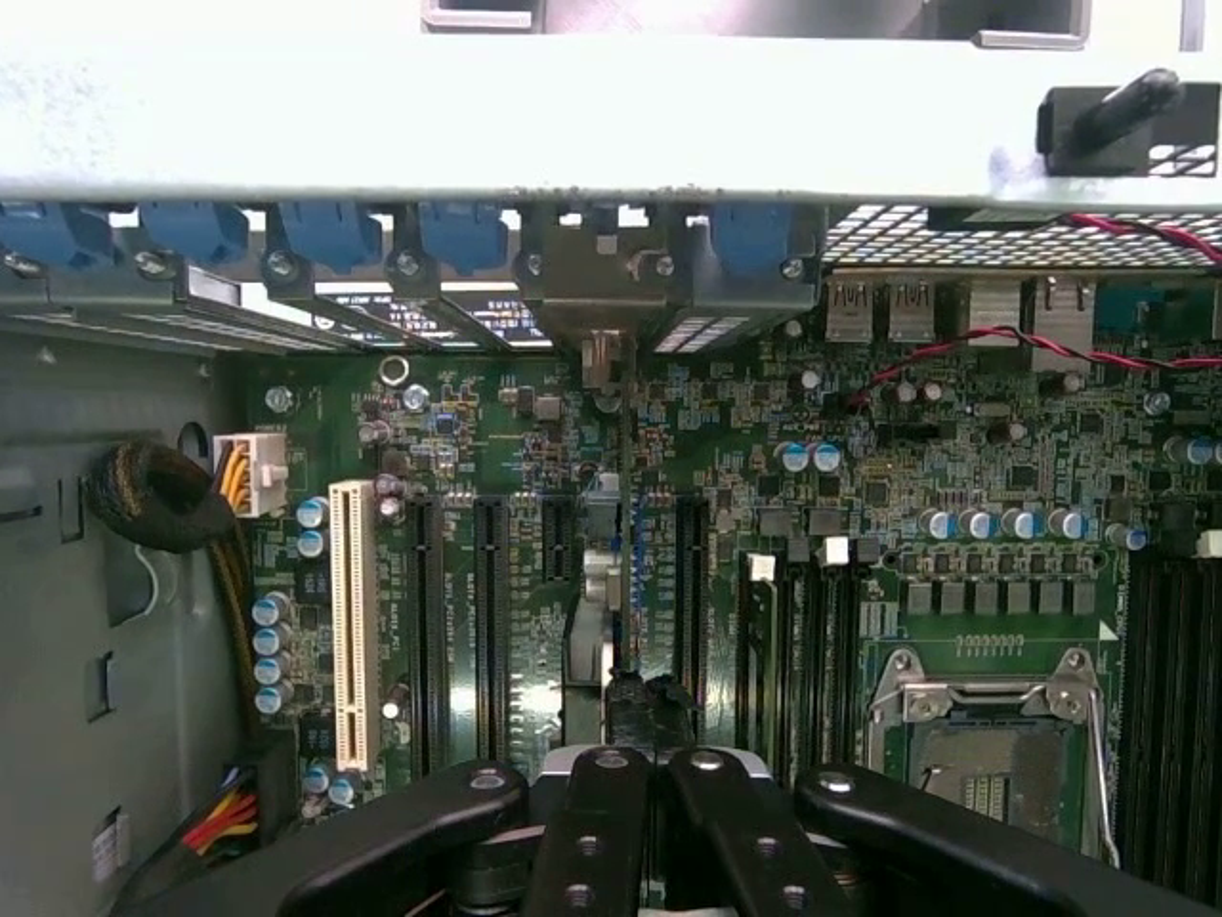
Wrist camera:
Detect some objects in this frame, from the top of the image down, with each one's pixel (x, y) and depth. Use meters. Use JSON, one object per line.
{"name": "blue plastic clip", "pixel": [207, 234], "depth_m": 0.108}
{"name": "blue plastic clip", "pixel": [54, 235], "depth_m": 0.107}
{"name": "blue plastic clip", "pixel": [470, 237], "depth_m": 0.108}
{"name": "blue plastic clip", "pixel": [342, 237], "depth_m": 0.107}
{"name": "blue plastic clip", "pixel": [749, 239], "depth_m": 0.108}
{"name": "blue and silver capacitor", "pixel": [825, 457], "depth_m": 0.229}
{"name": "white power connector", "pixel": [264, 480], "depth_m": 0.213}
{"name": "black cable bundle", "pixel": [153, 495], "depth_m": 0.172}
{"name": "white PCI slot", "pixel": [350, 503], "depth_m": 0.220}
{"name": "black memory slot", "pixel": [692, 511], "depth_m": 0.232}
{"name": "black memory slot", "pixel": [556, 511], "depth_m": 0.231}
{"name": "black memory slot", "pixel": [491, 512], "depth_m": 0.232}
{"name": "blue and silver capacitor", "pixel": [312, 512], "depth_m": 0.226}
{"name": "blue and silver capacitor", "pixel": [312, 543], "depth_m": 0.226}
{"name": "green motherboard", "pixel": [925, 583], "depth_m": 0.234}
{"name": "blue and silver capacitor", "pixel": [272, 608], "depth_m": 0.228}
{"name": "black memory slot", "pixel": [426, 639], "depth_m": 0.234}
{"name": "blue and silver capacitor", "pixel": [275, 639], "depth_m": 0.228}
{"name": "blue and silver capacitor", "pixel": [268, 669], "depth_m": 0.228}
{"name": "blue and silver capacitor", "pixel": [270, 700], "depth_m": 0.229}

